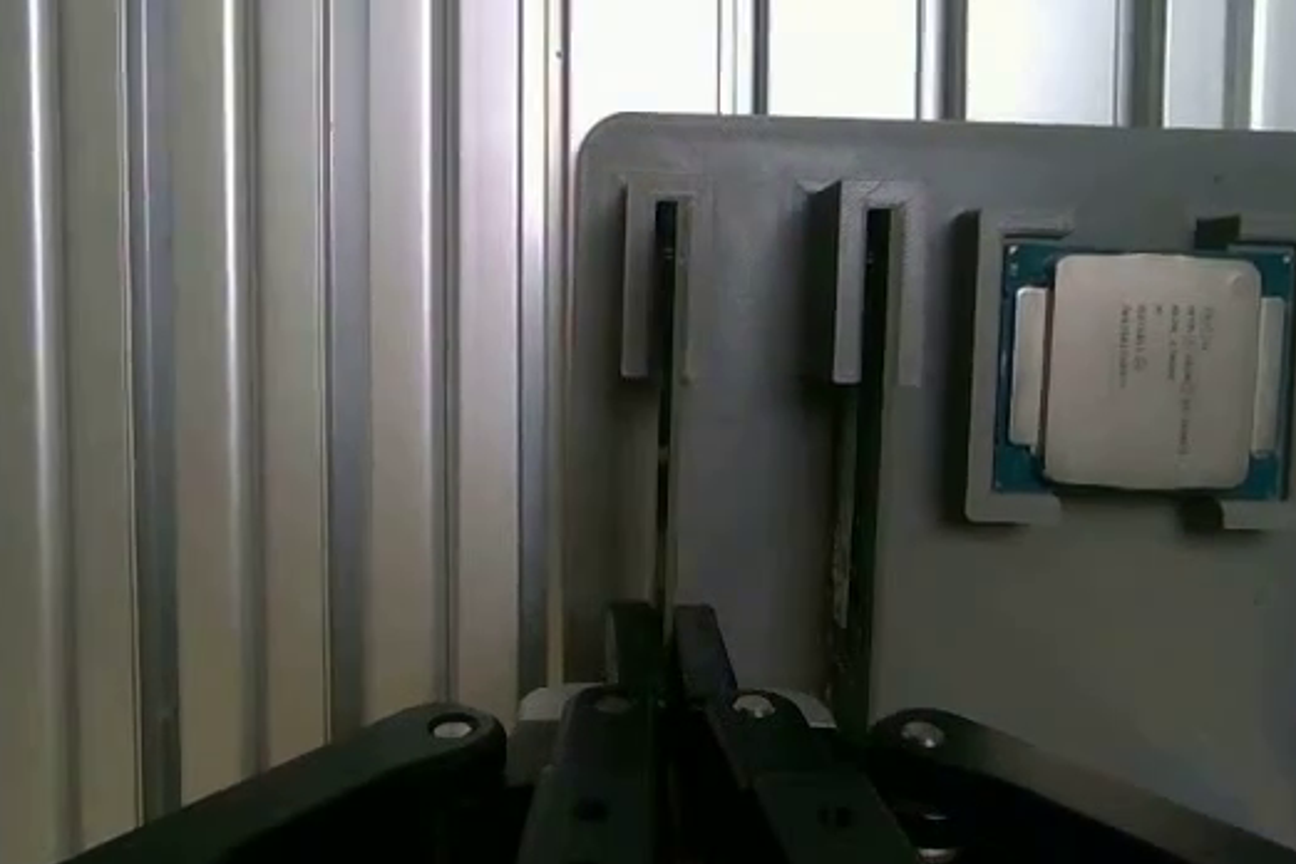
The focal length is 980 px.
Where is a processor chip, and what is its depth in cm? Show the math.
Location: (1150, 331)
Edges: (1145, 486), (1158, 256)
Span in the image = sqrt((1158 - 1145)^2 + (486 - 256)^2) = 230 px
Actual span ≈ 4.2 cm
Distance = focal length * actual span / span in the image = 980 * 4.2 / 230 = 17.9 cm
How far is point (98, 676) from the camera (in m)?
0.200
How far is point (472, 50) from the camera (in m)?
0.195
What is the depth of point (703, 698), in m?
0.118
